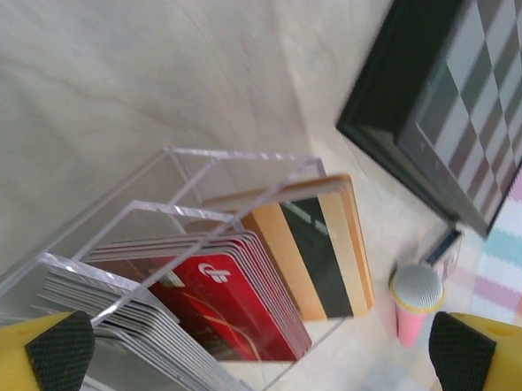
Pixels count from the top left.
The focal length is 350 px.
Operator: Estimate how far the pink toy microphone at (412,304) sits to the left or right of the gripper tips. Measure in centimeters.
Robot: right 15.9 cm
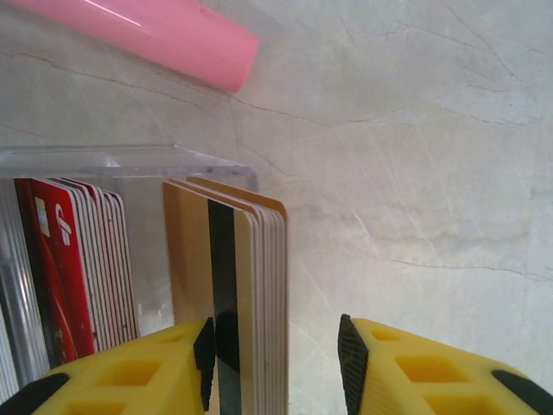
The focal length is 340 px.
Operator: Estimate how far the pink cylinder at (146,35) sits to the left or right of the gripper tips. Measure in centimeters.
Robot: left 4.2 cm
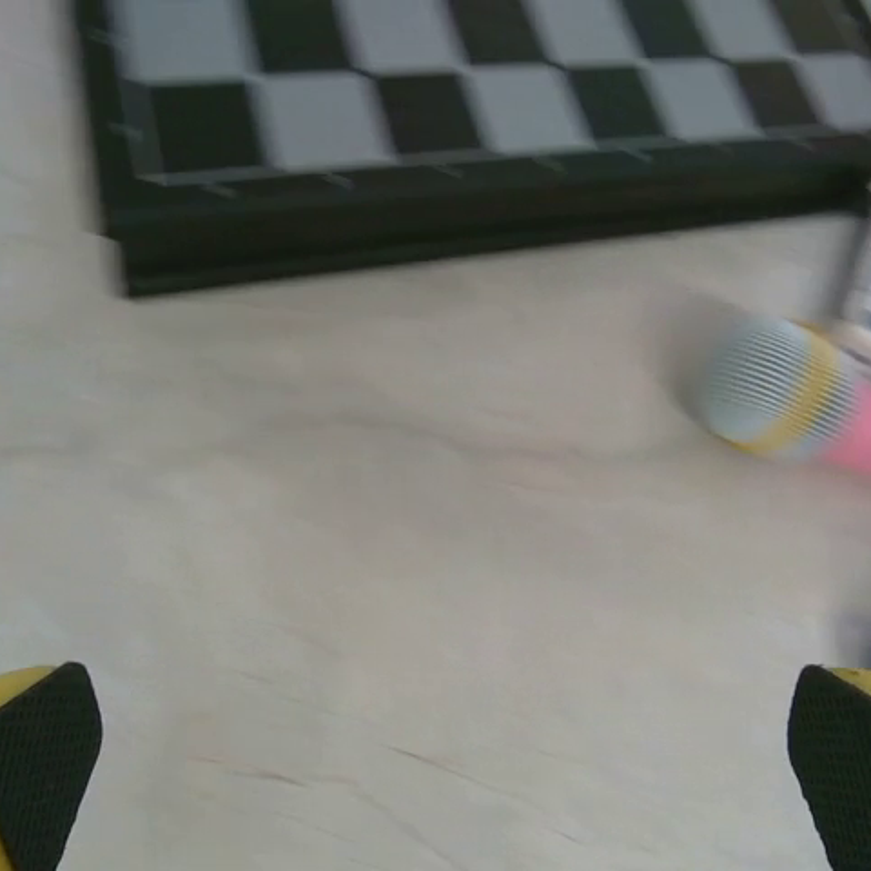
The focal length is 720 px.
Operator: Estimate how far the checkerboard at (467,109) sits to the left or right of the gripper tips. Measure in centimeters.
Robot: right 1.1 cm
